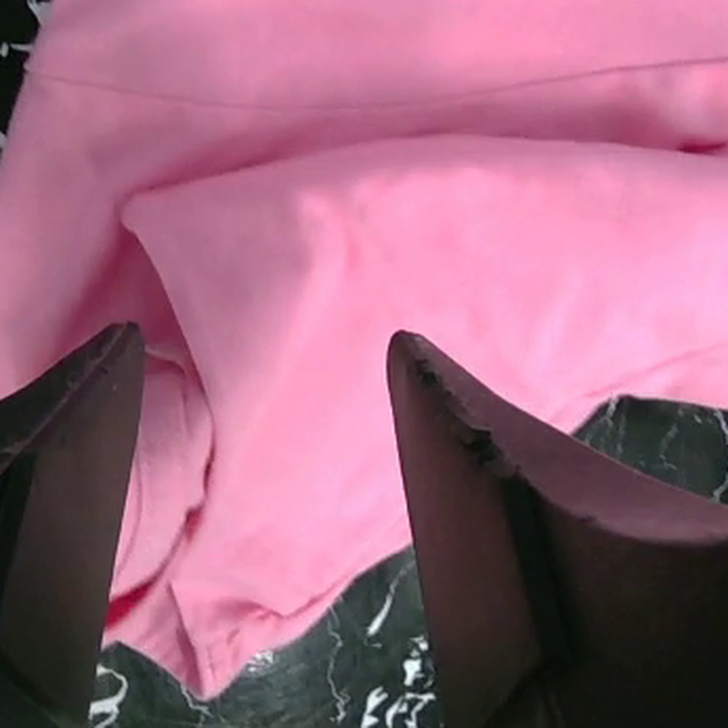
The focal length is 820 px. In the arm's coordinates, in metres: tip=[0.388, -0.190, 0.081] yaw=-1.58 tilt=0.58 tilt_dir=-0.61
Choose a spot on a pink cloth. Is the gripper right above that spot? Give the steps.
Pink cloth: pixel (424, 45)
Where the gripper would land: (212, 272)
Gap right in the picture ~ 0.065 m
Gap up in the picture ~ 0.042 m
Picture right, in the arm's axes = (cos(yaw), sin(yaw)) = (cos(-1.58), sin(-1.58)) = (-0.009, -1.000)
Picture up, in the arm's axes = (-sin(yaw), cos(yaw)) = (1.000, -0.009)
Move = gap right * picture right + gap up * picture up = 0.065 * (-0.009, -1.000) + 0.042 * (1.000, -0.009) = (0.041, -0.065) m
New position = tip + move = (0.388, -0.190) + (0.041, -0.065) = (0.429, -0.255) m
Length of the move = sqrt(0.041**2 + (-0.065)**2) = 0.077 m
Lined up (within 0.02 m)? 0.077 >= 0.02, so no
